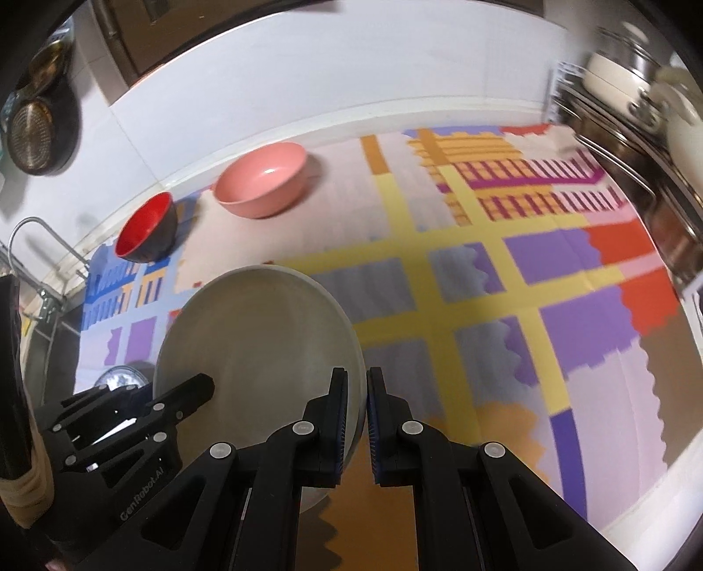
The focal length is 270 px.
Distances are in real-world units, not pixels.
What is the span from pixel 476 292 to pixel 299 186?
21.8 centimetres

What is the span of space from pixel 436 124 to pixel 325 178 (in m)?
0.200

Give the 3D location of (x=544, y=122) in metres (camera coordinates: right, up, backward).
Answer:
(0.340, 0.326, -0.317)

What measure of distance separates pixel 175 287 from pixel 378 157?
0.316m

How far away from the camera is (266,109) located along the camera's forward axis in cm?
29.8

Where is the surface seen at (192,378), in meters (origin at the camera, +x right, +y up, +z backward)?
(-0.095, -0.044, -0.133)

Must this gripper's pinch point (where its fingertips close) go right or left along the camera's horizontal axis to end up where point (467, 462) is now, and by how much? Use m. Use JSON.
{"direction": "right", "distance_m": 0.032}

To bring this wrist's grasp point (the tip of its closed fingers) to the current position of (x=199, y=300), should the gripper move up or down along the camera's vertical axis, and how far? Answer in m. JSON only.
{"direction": "up", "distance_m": 0.038}

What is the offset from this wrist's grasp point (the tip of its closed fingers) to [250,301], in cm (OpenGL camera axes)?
(-6.3, 3.7, -2.1)

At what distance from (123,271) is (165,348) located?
358 millimetres

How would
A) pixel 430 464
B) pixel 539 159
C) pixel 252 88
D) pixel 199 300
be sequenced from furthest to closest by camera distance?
pixel 539 159 → pixel 252 88 → pixel 199 300 → pixel 430 464

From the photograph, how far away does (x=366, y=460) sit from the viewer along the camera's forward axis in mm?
170

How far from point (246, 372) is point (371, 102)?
38.4cm

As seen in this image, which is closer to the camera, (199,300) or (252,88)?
(199,300)

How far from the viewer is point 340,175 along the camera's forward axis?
0.324 metres

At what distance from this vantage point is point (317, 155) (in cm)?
34.6

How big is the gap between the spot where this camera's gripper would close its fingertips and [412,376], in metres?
0.080

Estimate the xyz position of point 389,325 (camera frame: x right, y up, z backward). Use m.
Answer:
(0.027, -0.018, -0.219)

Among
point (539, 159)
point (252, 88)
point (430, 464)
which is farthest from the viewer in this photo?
point (539, 159)

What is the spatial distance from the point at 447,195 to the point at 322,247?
6.04 inches

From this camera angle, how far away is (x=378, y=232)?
0.267 m

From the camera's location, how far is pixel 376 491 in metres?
0.158

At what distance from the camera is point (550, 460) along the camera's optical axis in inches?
5.53

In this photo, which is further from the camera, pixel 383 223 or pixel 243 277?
pixel 383 223

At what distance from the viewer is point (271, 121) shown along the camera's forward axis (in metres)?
0.317

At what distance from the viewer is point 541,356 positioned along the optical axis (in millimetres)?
181

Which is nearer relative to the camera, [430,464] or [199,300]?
[430,464]
